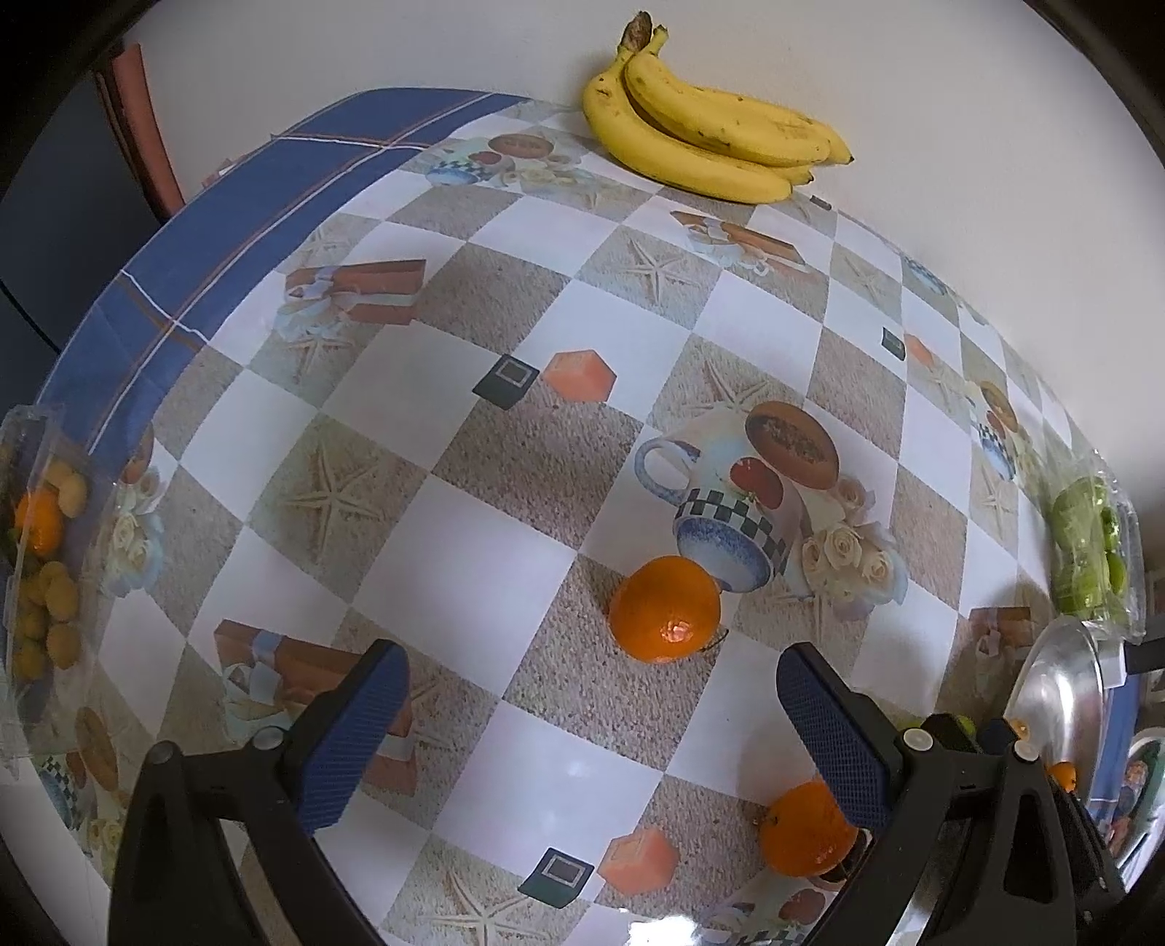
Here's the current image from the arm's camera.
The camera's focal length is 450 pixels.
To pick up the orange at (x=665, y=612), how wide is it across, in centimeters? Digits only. 4
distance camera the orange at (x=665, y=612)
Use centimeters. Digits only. 13
